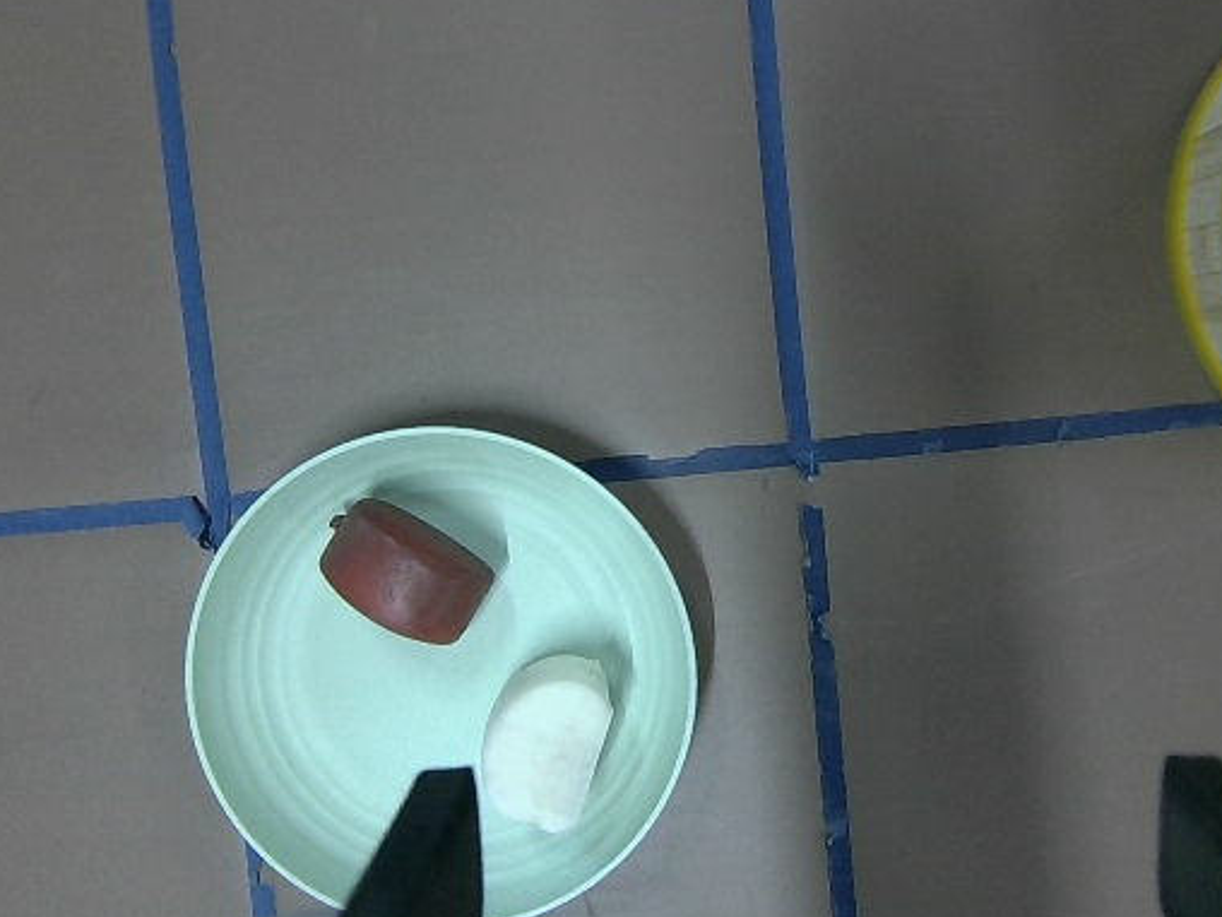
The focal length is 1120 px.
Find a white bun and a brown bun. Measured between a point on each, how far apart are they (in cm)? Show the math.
White bun: at (547, 737), depth ~ 42.0 cm
Brown bun: at (402, 571), depth ~ 41.5 cm
Difference in the image plane ~ 8.2 cm
Depth difference = 42.0 - 41.5 = 0.5 cm
Distance = sqrt(difference in the image plane**2 + depth difference**2) = sqrt(8.2**2 + 0.5**2) = 8.2 cm
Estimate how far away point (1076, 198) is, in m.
0.45
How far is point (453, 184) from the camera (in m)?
0.45
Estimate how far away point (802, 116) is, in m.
0.45
